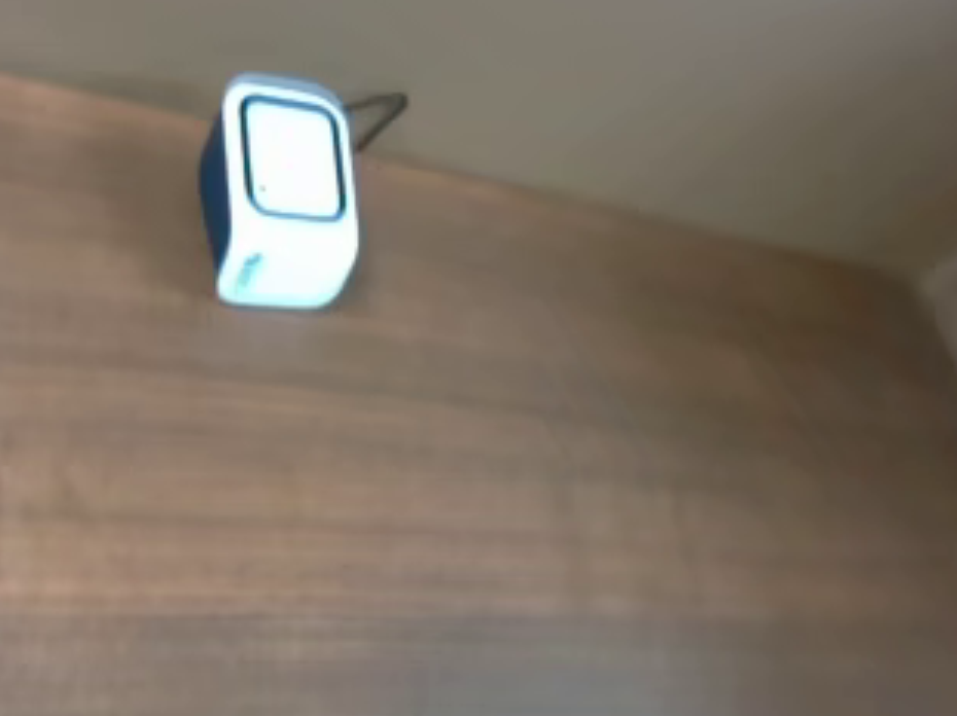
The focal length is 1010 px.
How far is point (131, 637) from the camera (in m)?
0.51
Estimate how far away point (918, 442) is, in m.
0.92
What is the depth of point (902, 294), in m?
1.05
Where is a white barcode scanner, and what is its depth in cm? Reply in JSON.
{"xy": [276, 180], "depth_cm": 62.3}
